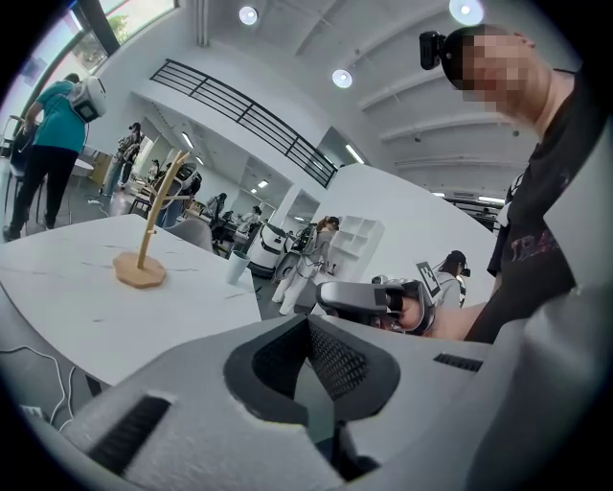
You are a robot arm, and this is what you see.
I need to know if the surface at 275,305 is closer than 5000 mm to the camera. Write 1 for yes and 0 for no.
1
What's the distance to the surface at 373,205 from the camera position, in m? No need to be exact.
2.56 m.
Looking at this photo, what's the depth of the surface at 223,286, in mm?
483 mm.
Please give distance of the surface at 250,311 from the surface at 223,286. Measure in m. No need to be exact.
0.15 m.
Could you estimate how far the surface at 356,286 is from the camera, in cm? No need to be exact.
14 cm.
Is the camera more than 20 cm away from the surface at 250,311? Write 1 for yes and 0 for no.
1
